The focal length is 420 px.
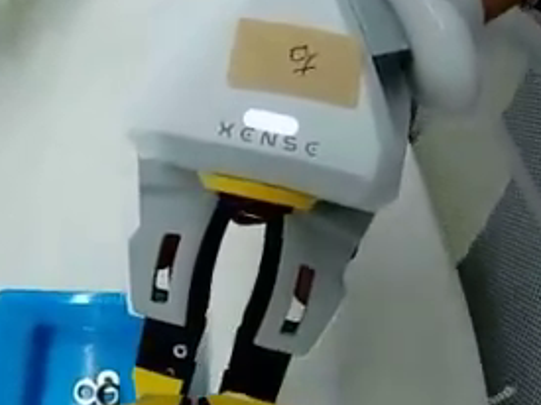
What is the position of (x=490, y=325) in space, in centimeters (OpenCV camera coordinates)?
(21.6, 11.3, 34.7)

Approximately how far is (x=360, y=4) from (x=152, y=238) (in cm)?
10.7

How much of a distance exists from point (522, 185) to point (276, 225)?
0.282m

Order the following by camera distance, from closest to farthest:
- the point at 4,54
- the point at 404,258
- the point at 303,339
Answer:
1. the point at 303,339
2. the point at 404,258
3. the point at 4,54

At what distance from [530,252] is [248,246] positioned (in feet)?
0.804

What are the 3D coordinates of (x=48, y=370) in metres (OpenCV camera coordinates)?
(-0.154, 0.122, 0.248)

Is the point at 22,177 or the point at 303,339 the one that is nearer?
the point at 303,339

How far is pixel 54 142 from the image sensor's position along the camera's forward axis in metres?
0.372

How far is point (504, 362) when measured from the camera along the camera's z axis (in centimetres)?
31.7

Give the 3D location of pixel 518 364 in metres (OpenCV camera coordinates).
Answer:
(0.223, 0.136, 0.297)

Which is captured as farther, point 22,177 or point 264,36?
point 22,177

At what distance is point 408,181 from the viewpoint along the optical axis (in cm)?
36.1

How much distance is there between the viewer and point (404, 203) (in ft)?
1.140

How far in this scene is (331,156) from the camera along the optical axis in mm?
78

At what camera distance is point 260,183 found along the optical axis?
91mm

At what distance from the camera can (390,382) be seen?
26.2 centimetres

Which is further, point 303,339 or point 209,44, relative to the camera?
point 303,339

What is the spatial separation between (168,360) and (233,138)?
107 mm

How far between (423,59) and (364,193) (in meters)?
0.031

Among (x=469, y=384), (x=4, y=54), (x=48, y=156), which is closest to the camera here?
(x=469, y=384)

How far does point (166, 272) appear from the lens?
0.152 meters

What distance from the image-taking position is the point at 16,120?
0.391 meters

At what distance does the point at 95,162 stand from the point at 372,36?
333 millimetres
